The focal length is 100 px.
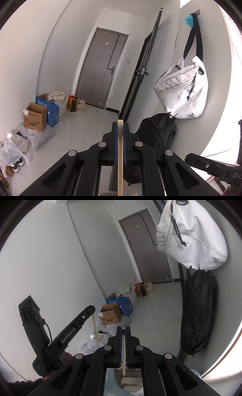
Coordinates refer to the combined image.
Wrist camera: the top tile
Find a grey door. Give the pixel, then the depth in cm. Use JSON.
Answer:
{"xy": [102, 68], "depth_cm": 224.5}

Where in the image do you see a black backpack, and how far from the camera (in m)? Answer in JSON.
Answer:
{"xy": [157, 132], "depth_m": 0.398}

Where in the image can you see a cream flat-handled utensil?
(120,159)

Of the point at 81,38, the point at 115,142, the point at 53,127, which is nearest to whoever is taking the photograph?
the point at 115,142

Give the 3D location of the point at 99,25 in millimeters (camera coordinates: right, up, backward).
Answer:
(-550, 1895, -1950)

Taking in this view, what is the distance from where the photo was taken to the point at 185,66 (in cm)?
41.8

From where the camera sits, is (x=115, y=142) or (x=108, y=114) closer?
(x=115, y=142)

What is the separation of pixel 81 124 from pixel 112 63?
61.35 inches

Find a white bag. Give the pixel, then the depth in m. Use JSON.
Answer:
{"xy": [182, 91], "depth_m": 0.274}

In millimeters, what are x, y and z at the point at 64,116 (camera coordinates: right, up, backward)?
(-931, -308, -1399)

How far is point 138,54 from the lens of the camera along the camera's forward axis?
2.174 meters

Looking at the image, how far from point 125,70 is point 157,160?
7.603 feet

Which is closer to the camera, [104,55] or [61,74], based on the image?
[61,74]

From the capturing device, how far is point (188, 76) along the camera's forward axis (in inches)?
9.64

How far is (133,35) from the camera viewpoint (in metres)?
2.068

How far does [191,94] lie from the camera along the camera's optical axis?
0.287 metres

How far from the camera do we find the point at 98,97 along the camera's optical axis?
2.392 meters

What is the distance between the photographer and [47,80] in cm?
105.3

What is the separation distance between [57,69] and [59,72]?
0.106 m

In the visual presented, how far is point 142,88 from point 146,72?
30.6cm

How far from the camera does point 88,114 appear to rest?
1851 mm
